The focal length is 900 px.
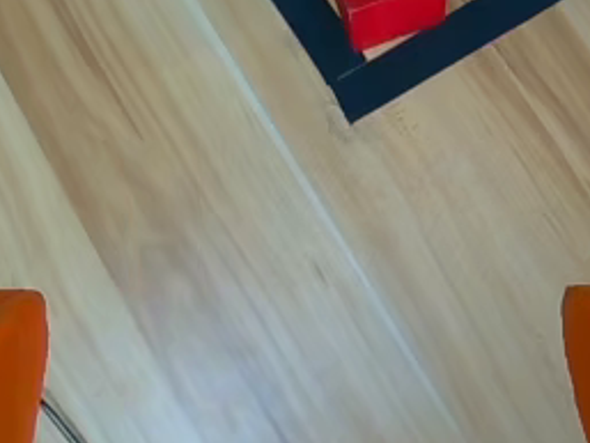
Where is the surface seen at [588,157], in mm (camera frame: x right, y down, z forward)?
(118, -25, 366)

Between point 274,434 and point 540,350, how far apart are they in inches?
4.35

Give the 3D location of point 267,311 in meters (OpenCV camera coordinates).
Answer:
(-0.011, 0.037, 0.368)

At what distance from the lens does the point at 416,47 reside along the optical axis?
0.384 m

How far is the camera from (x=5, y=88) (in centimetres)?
40.2

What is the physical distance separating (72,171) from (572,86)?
0.213 m

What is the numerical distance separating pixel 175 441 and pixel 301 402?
54 millimetres

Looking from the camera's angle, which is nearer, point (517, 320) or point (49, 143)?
point (517, 320)

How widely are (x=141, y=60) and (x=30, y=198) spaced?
0.253 ft

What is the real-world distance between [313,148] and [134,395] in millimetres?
127

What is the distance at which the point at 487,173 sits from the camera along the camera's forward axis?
37.0cm

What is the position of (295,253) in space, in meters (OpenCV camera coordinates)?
(0.000, 0.014, 0.372)

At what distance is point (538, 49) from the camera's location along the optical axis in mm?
378

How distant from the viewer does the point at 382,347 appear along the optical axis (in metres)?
0.360

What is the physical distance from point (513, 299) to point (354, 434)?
83 mm

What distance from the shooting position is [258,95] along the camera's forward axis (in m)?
0.388

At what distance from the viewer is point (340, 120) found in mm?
381

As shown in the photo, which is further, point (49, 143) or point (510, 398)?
point (49, 143)

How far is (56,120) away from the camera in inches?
15.58

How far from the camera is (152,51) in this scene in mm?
397
